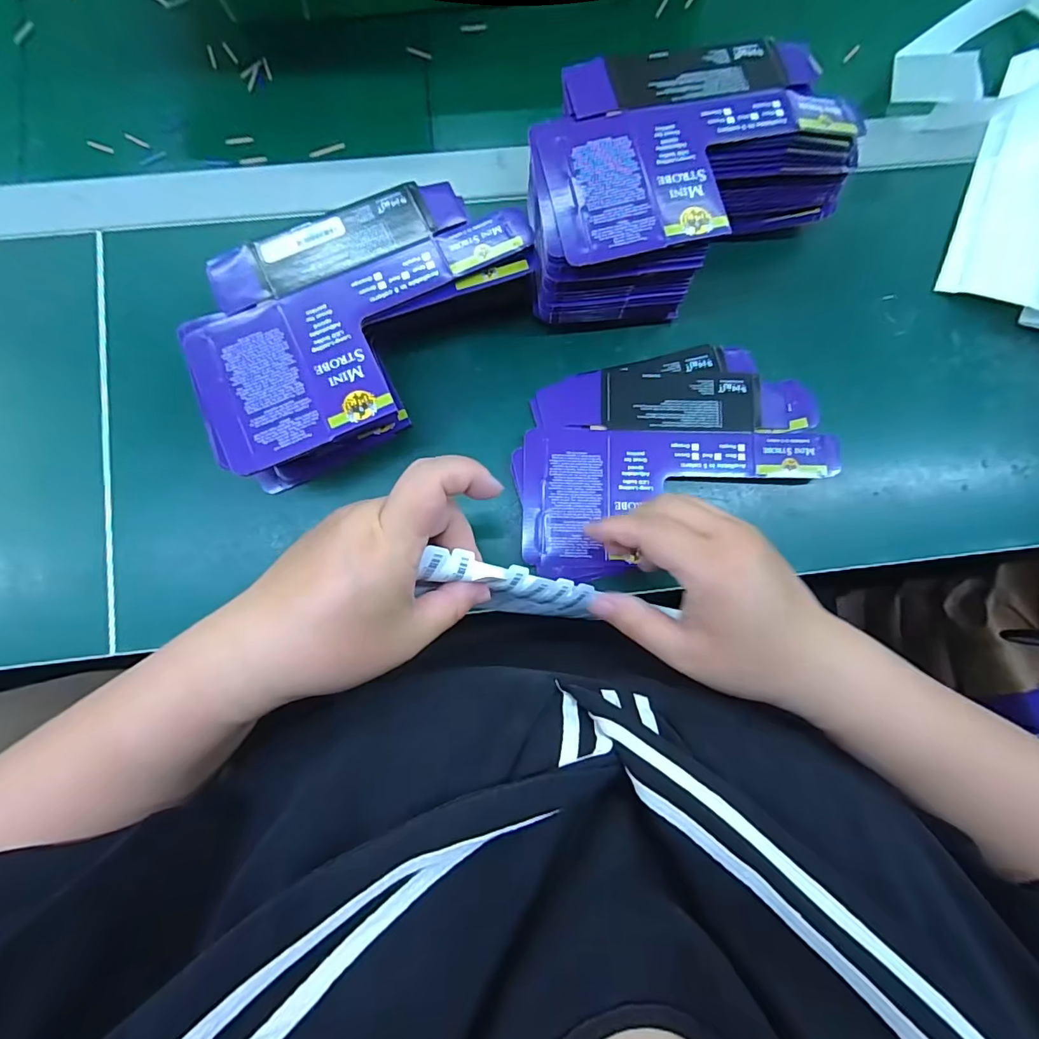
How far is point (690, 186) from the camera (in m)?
0.292
